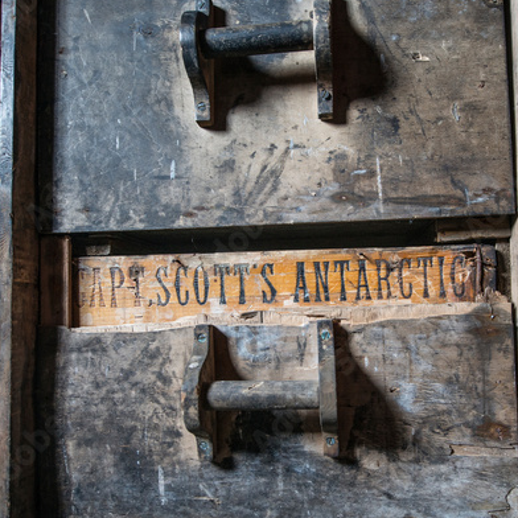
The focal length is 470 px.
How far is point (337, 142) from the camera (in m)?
0.41
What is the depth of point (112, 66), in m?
0.43
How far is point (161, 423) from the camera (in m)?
0.41
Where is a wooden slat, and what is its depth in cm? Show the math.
Location: (272, 280)
Opposite edges: (78, 292), (494, 268)
Size in pixels = sqrt((494 - 78)^2 + (292 - 268)^2) = 417 px
True size ≈ 37.5 cm
Depth = focal length * true size / size in pixels = 470 * 37.5 / 417 = 42.3 cm
